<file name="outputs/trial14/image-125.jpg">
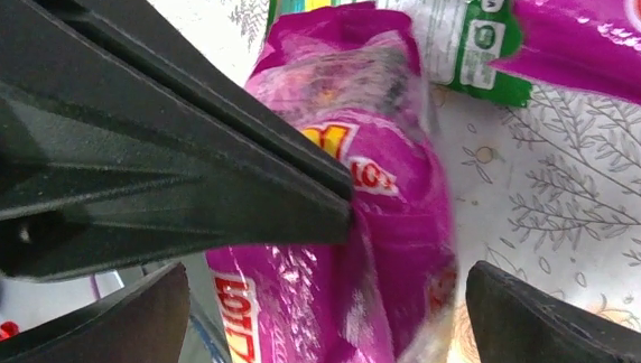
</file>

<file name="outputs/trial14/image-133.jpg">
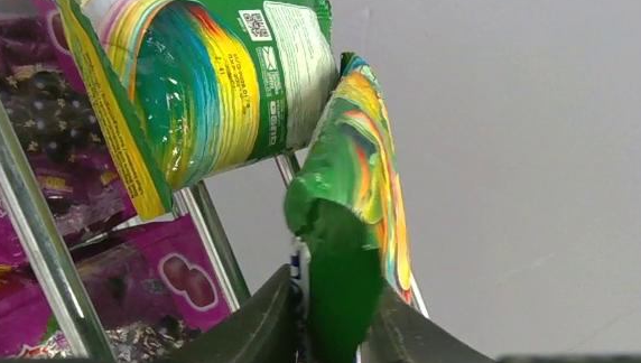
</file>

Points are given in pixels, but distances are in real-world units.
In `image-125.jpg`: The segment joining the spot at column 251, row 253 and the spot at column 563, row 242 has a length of 5.6 in.
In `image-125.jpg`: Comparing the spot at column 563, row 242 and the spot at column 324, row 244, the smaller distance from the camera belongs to the spot at column 324, row 244.
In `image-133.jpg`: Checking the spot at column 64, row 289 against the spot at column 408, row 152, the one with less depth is the spot at column 64, row 289.
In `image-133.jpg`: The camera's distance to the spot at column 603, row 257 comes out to 12.8 in.
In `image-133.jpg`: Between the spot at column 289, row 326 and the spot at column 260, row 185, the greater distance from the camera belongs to the spot at column 260, row 185.
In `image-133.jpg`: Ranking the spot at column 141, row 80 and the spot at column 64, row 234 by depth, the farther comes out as the spot at column 64, row 234.
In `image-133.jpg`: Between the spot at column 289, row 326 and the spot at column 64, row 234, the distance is 7.3 in.
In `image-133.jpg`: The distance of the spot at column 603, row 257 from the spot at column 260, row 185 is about 11.8 in.
